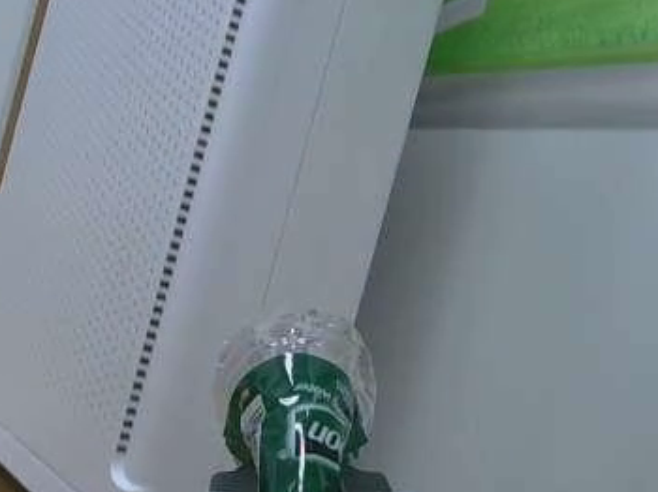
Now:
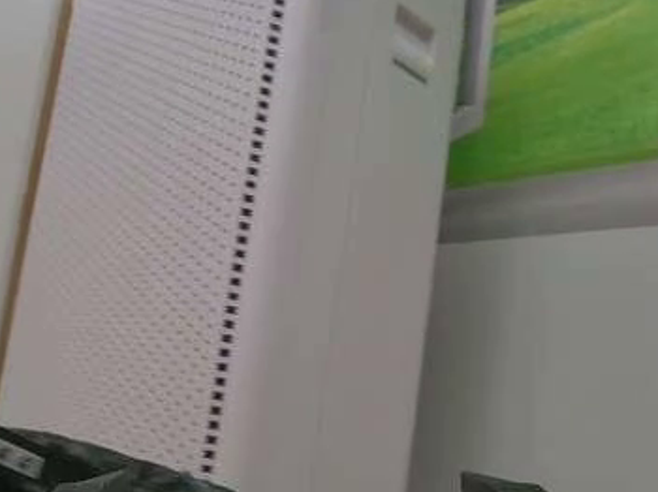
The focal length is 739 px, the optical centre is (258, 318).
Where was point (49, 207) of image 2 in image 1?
[50, 48]
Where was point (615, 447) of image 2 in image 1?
[546, 333]
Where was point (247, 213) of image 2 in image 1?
[223, 65]
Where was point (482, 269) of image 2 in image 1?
[458, 157]
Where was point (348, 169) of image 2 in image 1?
[328, 36]
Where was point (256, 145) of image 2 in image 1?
[239, 0]
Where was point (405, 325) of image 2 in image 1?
[366, 195]
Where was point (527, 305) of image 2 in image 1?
[493, 194]
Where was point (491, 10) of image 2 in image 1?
out of view
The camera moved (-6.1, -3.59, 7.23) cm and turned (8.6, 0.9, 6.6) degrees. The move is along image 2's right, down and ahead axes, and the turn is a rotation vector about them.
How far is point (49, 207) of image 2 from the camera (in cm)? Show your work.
In image 1: (50, 48)
Lens distortion: small
Corrected for the turn = (50, 48) rotated by (-8.6, -0.9, -6.6) degrees = (23, 192)
Parallax in x = 23 − 49 = -26 px
Pixels from centre = 23 − 258 = -235 px
Depth = (focal length × move right − pixels from centre × move ahead) ÷ parallax = (739 × (-6.1) − (-235) × 7.23) ÷ (-26) = (-4507.9 − (-1699.05)) ÷ (-26) = -2808.85 ÷ (-26) = 108.0 cm
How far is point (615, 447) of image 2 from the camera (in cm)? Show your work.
In image 1: (546, 333)
Lens distortion: small
Corrected for the turn = (546, 333) rotated by (-8.6, -0.9, -6.6) degrees = (542, 411)
Parallax in x = 542 − 615 = -73 px
Pixels from centre = 542 − 258 = 284 px
Depth = (focal length × move right − pixels from centre × move ahead) ÷ parallax = (739 × (-6.1) − 284 × 7.23) ÷ (-73) = (-4507.9 − 2053.32) ÷ (-73) = -6561.22 ÷ (-73) = 89.9 cm
